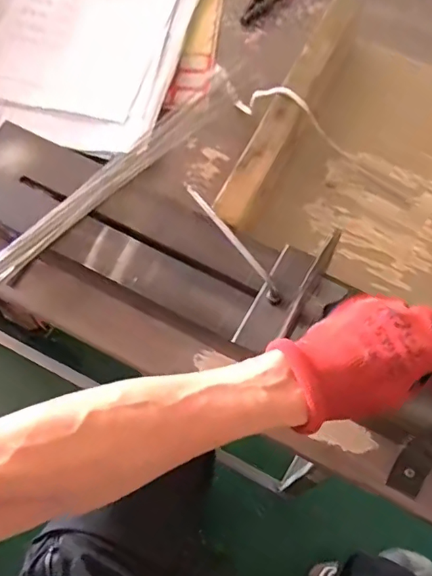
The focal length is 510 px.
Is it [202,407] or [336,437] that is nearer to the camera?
[202,407]

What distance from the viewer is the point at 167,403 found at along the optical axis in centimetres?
32.3

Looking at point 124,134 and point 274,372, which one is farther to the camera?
point 124,134

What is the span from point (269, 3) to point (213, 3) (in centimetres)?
6.4

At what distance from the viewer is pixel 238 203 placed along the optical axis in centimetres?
50.2

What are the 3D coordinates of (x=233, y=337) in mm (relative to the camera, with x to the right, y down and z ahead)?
(16, 46, 442)

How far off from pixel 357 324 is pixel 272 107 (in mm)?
268

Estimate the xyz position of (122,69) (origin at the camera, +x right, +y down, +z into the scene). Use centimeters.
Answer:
(-9.9, -22.3, 60.8)

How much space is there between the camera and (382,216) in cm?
54.2

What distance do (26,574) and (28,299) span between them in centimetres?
29.0

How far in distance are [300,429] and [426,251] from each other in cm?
26.9

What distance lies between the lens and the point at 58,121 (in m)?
0.586

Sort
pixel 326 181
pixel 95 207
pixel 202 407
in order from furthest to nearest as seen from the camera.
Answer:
pixel 326 181 > pixel 95 207 > pixel 202 407

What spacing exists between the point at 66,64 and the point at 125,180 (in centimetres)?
17.7

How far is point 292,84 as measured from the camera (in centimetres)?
55.2

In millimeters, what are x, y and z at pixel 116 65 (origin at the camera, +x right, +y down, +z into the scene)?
(-106, -227, 610)

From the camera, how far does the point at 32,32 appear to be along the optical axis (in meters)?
0.636

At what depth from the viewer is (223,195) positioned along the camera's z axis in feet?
1.654

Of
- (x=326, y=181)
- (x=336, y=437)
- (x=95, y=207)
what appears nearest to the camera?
(x=336, y=437)

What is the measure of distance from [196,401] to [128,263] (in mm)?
195

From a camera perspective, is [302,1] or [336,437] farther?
[302,1]

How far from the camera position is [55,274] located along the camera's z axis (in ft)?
1.723

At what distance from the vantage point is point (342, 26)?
1.857 feet
